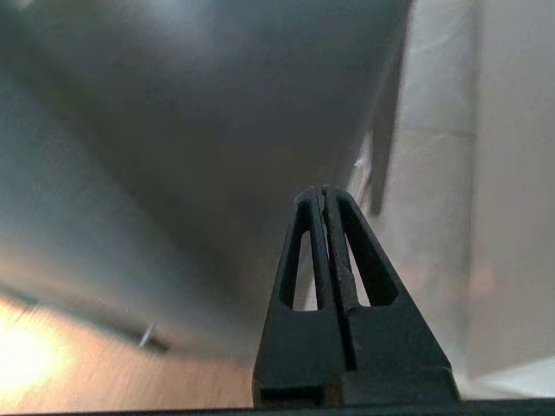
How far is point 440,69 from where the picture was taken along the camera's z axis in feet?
3.44

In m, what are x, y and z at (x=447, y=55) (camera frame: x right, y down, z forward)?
(0.503, -0.453, 1.074)

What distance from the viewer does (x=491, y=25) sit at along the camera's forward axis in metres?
0.83

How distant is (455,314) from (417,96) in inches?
23.64

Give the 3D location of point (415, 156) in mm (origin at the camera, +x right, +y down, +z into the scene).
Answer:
(347, -128, 916)

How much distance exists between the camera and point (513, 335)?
39.8 cm

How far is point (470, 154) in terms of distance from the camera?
2.947ft

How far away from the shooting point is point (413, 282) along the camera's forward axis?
76.6 cm

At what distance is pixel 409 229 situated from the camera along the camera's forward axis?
824 millimetres

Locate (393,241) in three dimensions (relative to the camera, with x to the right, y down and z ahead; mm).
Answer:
(259, 75, 819)

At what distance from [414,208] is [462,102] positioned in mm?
364

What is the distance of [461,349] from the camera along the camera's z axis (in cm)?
69.0

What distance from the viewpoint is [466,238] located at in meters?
0.79

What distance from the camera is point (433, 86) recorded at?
102.2cm

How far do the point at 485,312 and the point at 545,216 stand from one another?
0.676 ft
